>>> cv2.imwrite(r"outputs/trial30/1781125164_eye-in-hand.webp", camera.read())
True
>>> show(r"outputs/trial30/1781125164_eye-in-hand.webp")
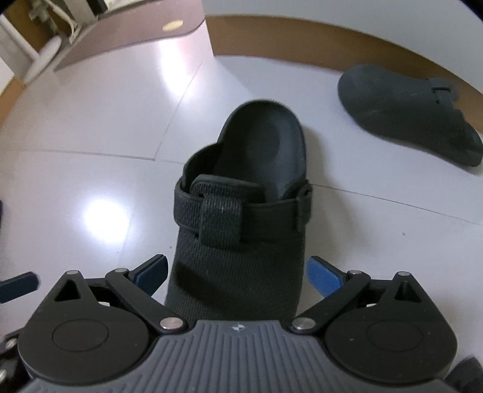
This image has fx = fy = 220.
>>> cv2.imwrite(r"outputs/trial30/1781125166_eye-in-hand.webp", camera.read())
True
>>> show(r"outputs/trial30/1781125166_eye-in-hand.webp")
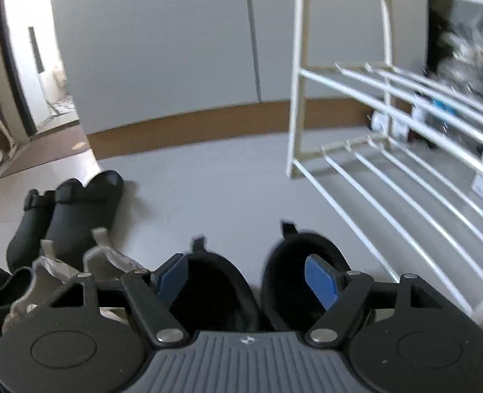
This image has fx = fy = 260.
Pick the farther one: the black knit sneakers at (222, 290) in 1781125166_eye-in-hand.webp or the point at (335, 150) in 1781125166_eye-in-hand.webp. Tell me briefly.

The point at (335, 150) in 1781125166_eye-in-hand.webp is further away.

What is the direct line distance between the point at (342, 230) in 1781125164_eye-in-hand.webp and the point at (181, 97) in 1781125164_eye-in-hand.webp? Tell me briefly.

My estimate is 0.269 m.

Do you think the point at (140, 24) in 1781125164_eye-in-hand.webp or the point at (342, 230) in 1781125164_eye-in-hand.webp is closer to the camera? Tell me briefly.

The nearer one is the point at (342, 230) in 1781125164_eye-in-hand.webp.

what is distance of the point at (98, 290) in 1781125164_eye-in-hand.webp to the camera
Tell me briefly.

Close to 0.071 m.

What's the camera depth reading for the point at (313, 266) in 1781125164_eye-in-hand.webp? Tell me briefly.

Looks like 0.116 m.

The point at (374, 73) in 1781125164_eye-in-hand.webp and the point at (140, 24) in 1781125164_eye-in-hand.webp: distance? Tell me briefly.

Somewhere around 0.619 m.

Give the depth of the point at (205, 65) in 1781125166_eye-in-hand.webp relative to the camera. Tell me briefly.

0.533 m from the camera.

